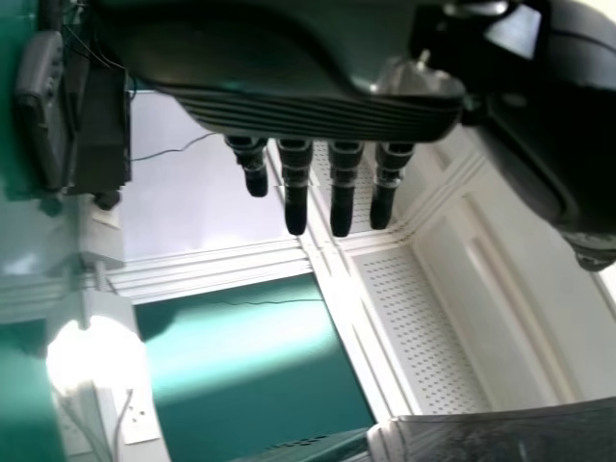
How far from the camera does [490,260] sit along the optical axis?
0.881 m

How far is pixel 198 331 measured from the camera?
76.1 cm

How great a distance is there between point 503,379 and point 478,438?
933 mm

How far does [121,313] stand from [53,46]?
535 millimetres

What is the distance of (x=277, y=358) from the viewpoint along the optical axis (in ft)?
2.609

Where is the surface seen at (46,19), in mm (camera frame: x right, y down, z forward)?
(-259, -196, 271)

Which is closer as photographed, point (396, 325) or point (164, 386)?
point (164, 386)

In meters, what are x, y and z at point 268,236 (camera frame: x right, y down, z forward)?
(-0.128, 0.034, 0.986)

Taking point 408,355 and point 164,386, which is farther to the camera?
point 408,355

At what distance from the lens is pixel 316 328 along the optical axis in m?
0.877

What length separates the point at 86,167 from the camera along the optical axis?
19.24 inches

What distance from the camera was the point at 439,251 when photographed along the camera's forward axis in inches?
41.28

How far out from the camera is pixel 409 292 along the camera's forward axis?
1.053 m

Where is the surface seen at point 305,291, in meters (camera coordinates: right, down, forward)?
(-0.028, 0.169, 0.931)

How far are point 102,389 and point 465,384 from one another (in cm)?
88.6

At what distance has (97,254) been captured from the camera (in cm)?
67.1

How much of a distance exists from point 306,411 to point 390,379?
0.219 metres

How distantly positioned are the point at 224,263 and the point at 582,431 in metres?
0.845

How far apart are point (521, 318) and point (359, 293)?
418mm

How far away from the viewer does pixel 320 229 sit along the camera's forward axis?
105.9cm
